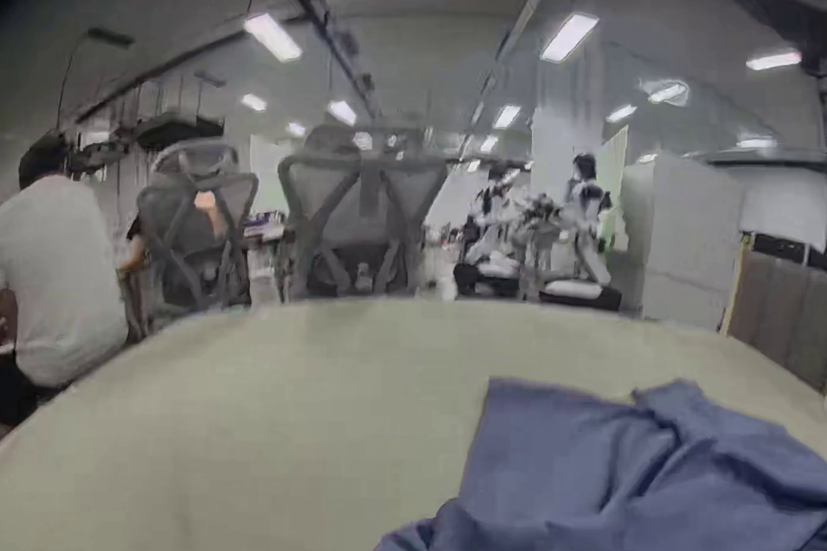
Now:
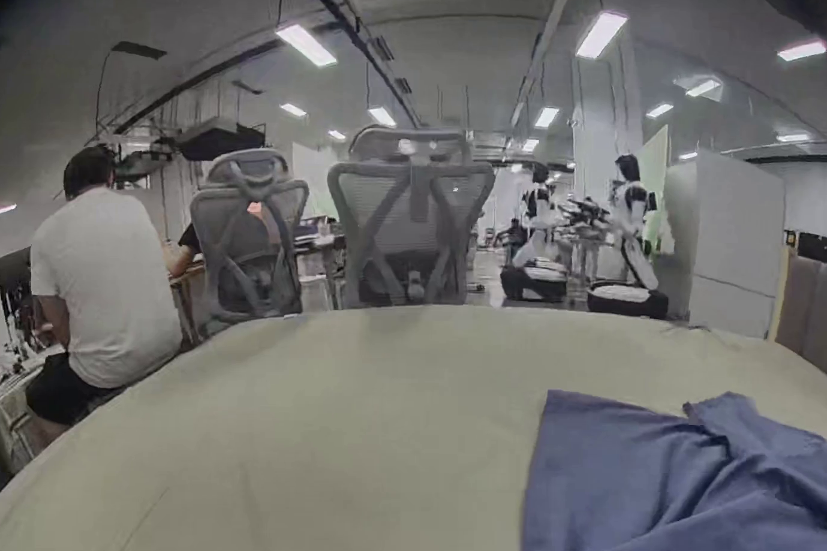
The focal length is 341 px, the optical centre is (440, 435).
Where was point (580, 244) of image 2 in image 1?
[534, 241]
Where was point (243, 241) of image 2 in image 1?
[189, 233]
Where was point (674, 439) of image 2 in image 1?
[622, 424]
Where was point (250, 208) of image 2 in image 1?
[198, 200]
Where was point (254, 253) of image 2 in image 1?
[201, 246]
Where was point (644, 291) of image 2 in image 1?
[597, 286]
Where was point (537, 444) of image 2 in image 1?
[480, 430]
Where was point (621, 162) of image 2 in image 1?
[578, 161]
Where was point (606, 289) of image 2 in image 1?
[559, 284]
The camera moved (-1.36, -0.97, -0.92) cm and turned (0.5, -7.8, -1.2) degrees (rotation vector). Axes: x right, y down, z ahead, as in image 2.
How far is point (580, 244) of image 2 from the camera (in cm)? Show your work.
Same point in image 1: (534, 241)
Lens distortion: too large to triangulate
Estimated depth ≈ 310.1 cm
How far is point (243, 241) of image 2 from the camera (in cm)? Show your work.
Same point in image 1: (189, 233)
Lens distortion: too large to triangulate
Estimated depth ≈ 105.9 cm
